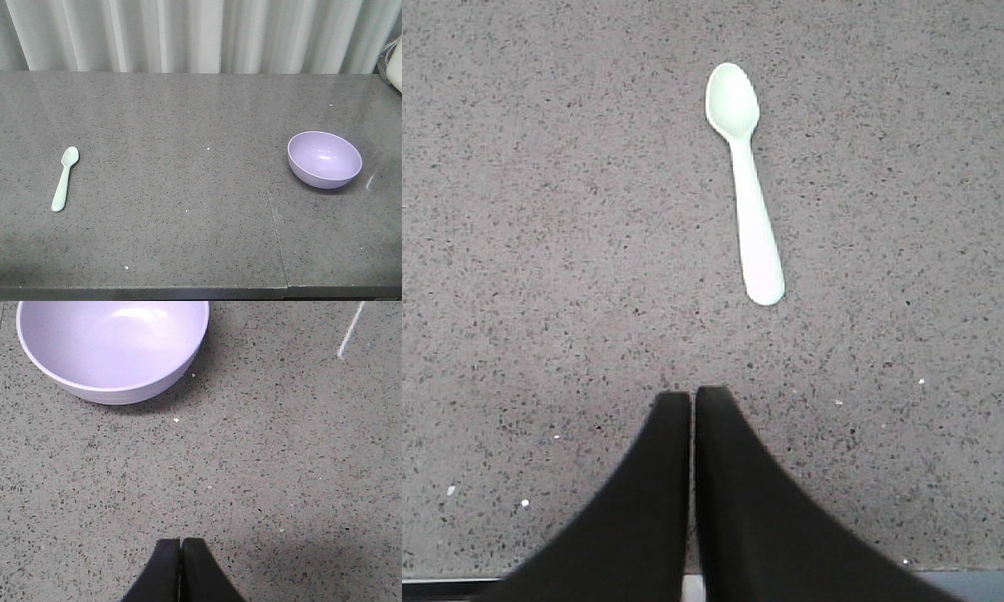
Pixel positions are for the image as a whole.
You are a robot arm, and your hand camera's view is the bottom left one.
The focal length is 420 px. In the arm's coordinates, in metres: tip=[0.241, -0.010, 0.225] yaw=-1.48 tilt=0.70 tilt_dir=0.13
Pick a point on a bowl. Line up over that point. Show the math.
Bowl: at (113, 335)
Going straight down, the gripper lands at: (183, 591)
Error right in the image ≈ -0.060 m
Error up in the image ≈ 0.200 m
Image right, in the arm's axes = (cos(yaw), sin(yaw)) = (cos(-1.48), sin(-1.48)) = (0.091, -0.996)
Image up, in the arm's axes = (-sin(yaw), cos(yaw)) = (0.996, 0.091)
Move = error right × image right + error up × image up = -0.060 × (0.091, -0.996) + 0.200 × (0.996, 0.091) = (0.194, 0.078) m
Goal = tip + move = (0.241, -0.010) + (0.194, 0.078) = (0.435, 0.068) m
Distance to move = √(0.194² + 0.078²) = 0.209 m
Lined up before the move (within 0.02 m)? 0.209 ≥ 0.02, so no
